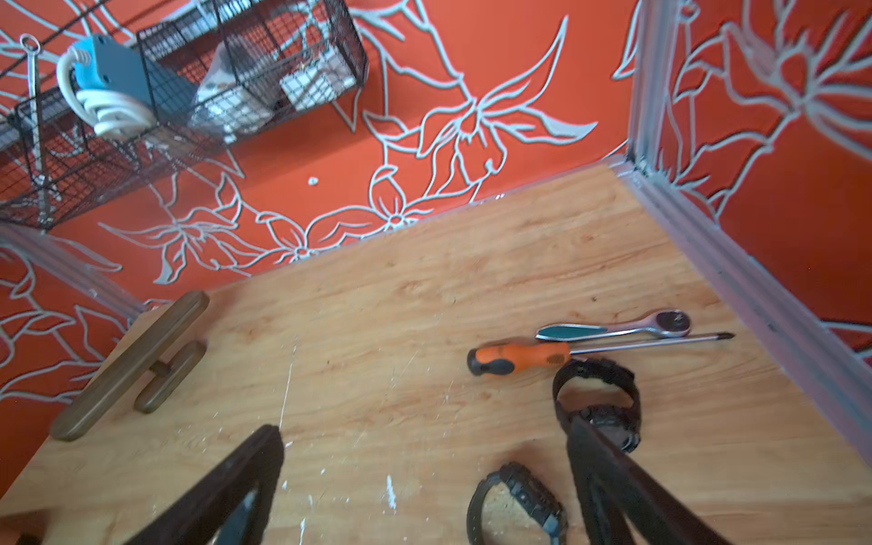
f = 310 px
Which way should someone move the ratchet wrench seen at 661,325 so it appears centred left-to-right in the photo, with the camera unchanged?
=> Left
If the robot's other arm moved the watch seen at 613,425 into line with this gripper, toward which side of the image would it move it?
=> Left
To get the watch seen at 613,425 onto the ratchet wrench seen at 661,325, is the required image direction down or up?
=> Up
